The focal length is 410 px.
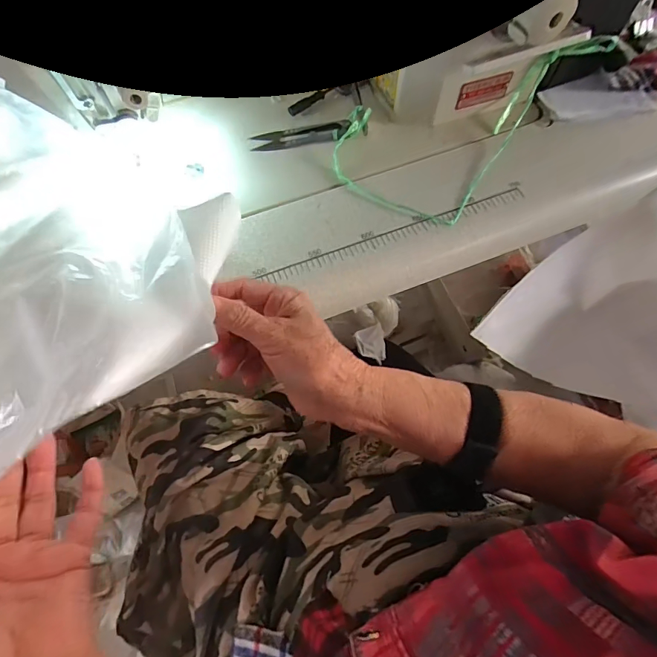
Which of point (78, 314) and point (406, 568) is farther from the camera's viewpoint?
point (406, 568)

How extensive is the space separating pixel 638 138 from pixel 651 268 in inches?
5.40

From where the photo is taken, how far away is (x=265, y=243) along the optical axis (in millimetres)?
361

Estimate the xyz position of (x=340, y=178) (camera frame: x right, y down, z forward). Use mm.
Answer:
(11, -140, 388)

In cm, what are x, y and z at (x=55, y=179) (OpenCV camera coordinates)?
(-22.5, -12.3, 34.1)

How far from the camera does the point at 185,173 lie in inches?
15.53

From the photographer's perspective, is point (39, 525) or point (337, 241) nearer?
point (39, 525)

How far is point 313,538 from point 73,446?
26.55 inches

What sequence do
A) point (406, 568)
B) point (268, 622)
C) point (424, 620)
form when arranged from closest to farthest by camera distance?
1. point (424, 620)
2. point (406, 568)
3. point (268, 622)

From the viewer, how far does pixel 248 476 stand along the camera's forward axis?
46.6 cm

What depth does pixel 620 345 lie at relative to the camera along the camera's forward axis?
19.11 inches

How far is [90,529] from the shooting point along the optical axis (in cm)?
25.7

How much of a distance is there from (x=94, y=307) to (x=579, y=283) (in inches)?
19.24

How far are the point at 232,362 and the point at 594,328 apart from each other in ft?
1.426

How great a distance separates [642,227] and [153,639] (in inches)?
25.56

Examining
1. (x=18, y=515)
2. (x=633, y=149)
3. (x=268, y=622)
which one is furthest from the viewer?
(x=633, y=149)

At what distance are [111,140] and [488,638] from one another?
477mm

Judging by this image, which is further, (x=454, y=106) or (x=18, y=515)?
(x=454, y=106)

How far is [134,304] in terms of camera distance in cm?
23.8

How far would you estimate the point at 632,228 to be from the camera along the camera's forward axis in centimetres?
41.9

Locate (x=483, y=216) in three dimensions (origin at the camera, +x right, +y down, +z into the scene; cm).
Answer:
(13.8, -10.0, 36.9)

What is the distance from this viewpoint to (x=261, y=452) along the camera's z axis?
49.1cm

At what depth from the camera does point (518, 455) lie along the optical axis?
27.6cm
